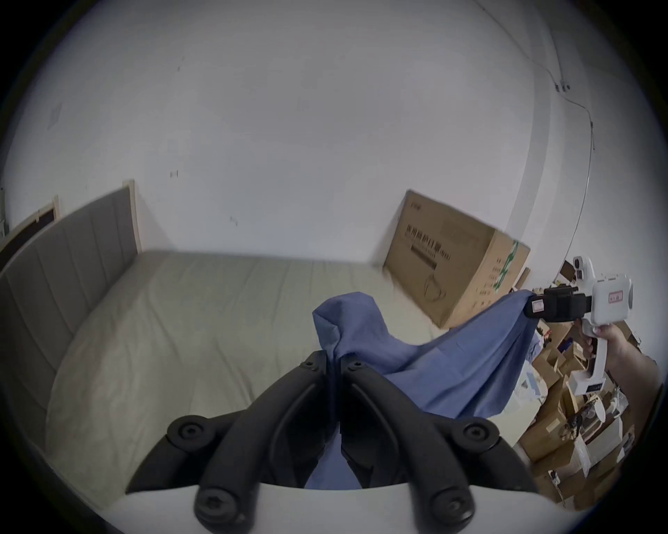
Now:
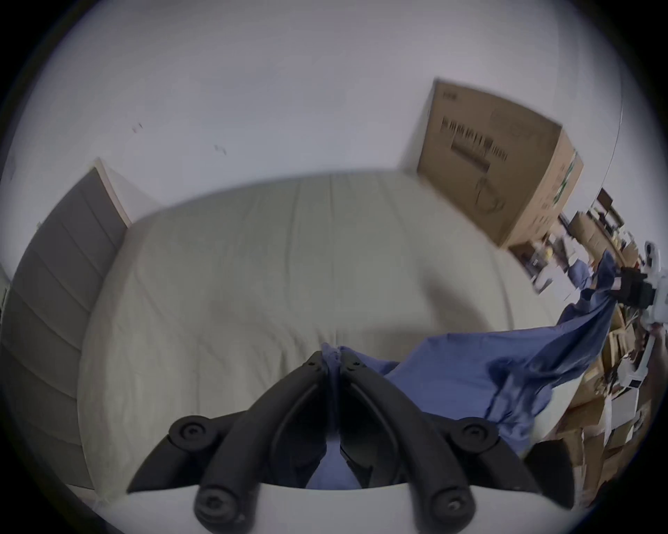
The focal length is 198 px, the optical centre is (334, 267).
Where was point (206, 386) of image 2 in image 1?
[199, 389]
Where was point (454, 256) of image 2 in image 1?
[396, 333]
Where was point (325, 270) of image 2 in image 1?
[297, 331]
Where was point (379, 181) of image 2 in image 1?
[350, 271]
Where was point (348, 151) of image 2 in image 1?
[330, 243]
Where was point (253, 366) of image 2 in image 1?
[238, 383]
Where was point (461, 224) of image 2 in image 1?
[409, 310]
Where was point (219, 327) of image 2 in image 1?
[216, 353]
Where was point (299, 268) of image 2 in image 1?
[279, 327]
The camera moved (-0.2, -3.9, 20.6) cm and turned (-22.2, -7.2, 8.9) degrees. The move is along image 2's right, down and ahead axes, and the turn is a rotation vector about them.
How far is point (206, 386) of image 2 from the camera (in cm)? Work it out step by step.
Match in image 1: (199, 389)
Lens distortion: too large to triangulate
Estimated depth ≈ 27.1 cm
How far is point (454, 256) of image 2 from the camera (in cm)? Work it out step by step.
Match in image 1: (396, 333)
Lens distortion: too large to triangulate
Estimated depth ≈ 50.3 cm
